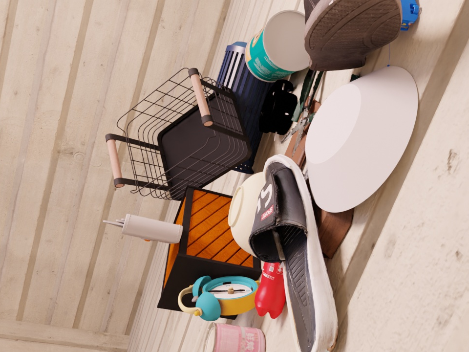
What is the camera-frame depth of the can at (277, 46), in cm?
80.9
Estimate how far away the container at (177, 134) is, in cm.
82.9
